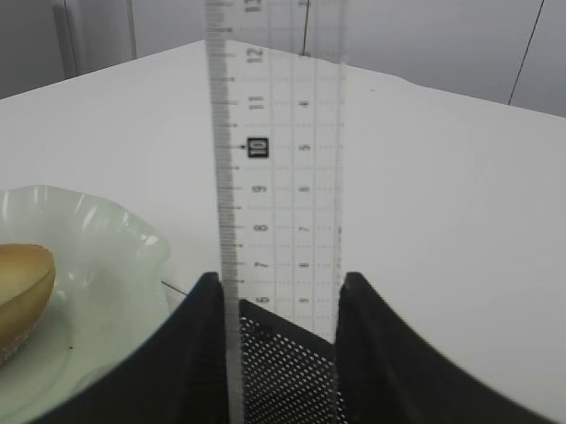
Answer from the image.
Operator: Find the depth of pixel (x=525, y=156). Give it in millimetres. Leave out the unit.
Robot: 547
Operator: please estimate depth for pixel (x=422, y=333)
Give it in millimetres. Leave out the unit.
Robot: 312
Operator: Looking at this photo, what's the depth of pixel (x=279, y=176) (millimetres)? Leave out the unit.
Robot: 111
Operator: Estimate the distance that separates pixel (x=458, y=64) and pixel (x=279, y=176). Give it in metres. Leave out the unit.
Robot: 0.781
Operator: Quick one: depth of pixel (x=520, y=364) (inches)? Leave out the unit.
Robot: 11.6
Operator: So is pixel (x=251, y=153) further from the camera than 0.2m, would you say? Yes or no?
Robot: no
